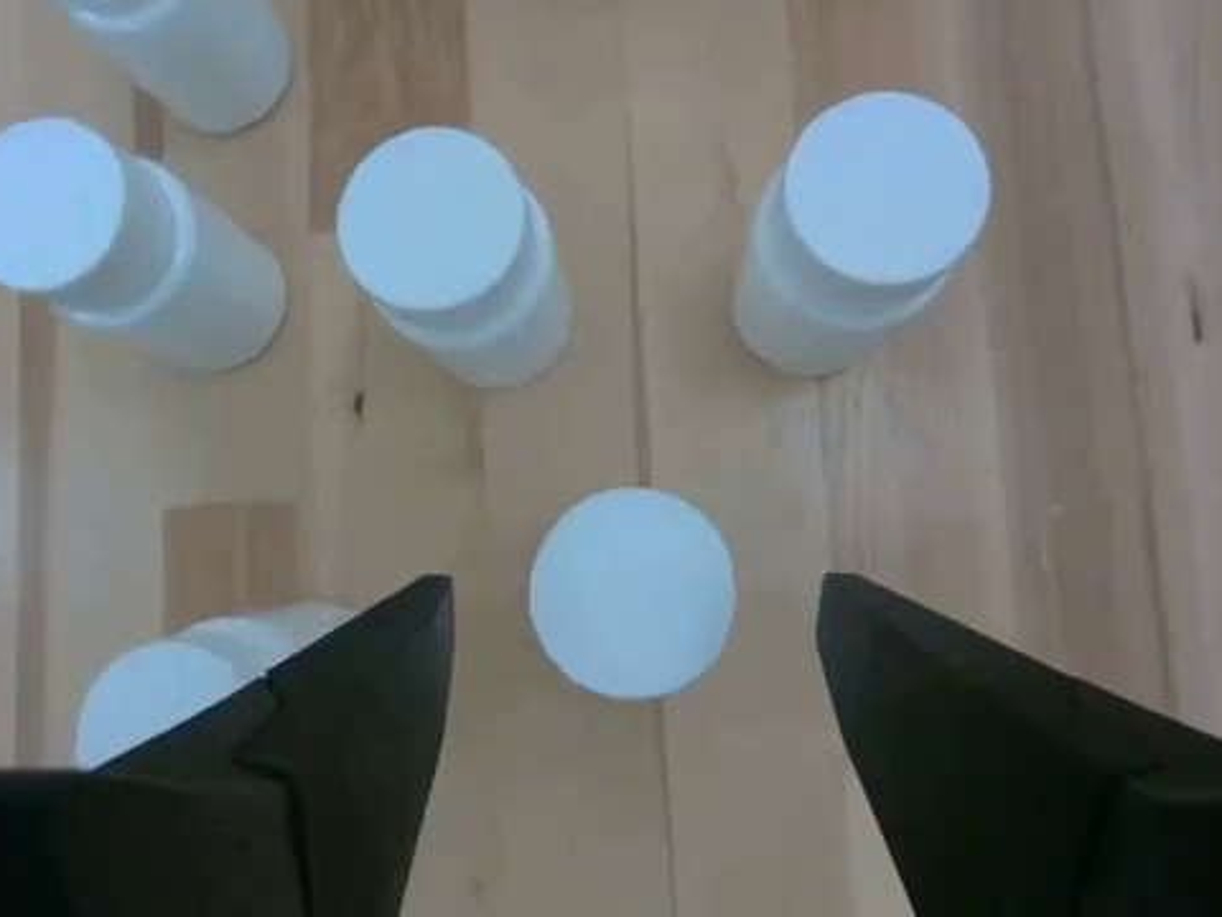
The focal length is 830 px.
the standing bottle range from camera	14.2 cm
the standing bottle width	3.5 cm
